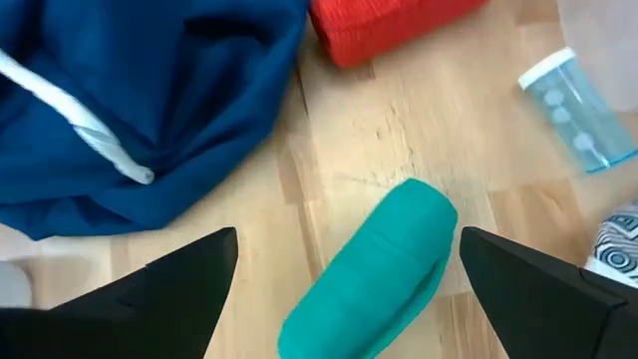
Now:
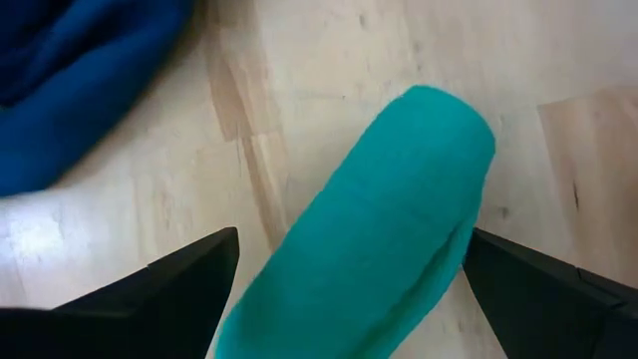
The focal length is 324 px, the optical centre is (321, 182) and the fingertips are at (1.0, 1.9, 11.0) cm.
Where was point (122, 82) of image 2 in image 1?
[228, 164]
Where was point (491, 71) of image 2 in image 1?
[458, 169]
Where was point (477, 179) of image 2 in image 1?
[448, 236]
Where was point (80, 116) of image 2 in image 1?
[199, 182]
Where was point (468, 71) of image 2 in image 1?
[443, 169]
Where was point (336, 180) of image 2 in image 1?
[361, 233]
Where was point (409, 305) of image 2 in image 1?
[405, 310]
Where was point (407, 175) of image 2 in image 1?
[404, 231]
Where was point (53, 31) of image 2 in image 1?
[200, 134]
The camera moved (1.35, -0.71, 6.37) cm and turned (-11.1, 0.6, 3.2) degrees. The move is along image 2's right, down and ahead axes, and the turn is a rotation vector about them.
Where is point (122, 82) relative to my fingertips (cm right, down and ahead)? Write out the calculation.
Same point in image 1: (228, 164)
Lens distortion: small
With the camera's turn undone = (228, 164) rotated by (11.1, -0.6, -3.2) degrees = (219, 105)
Parallax in x = 219 - 122 = 97 px
Pixels from centre = 219 - 321 = -102 px
Depth = (focal length * move right - pixels from centre * move ahead) / parallax = (324 * 1.35 - (-102) * 6.37) / 97 = (437.4 - (-649.74)) / 97 = 1087.14 / 97 = 11.2 cm
Right of the camera = (x - centre x) * depth / focal length = (122 - 321) * 11.2 / 324 = -6.9 cm
Down from the camera = (y - centre y) * depth / focal length = (82 - 182) * 11.2 / 324 = -3.5 cm
From the fingertips = (right, down, depth) - fingertips = (-6.9, -3.5, 11.2) - (1.0, 1.9, 11.0) = (-7.9, -5.4, 0.2) cm
Would closing now pinch that exact spot? no
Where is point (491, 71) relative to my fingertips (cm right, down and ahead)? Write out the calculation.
Same point in image 1: (458, 169)
Lens distortion: small
With the camera's turn undone = (458, 169) rotated by (11.1, -0.6, -3.2) degrees = (455, 97)
Parallax in x = 455 - 491 = -36 px
Pixels from centre = 455 - 321 = 134 px
Depth = (focal length * move right - pixels from centre * move ahead) / parallax = (324 * 1.35 - 134 * 6.37) / (-36) = (437.4 - 853.58) / (-36) = -416.18 / (-36) = 11.6 cm
Right of the camera = (x - centre x) * depth / focal length = (491 - 321) * 11.6 / 324 = 6.1 cm
Down from the camera = (y - centre y) * depth / focal length = (71 - 182) * 11.6 / 324 = -4.0 cm
From the fingertips = (right, down, depth) - fingertips = (6.1, -4.0, 11.6) - (1.0, 1.9, 11.0) = (5.1, -5.9, 0.6) cm
Would closing now pinch that exact spot? no
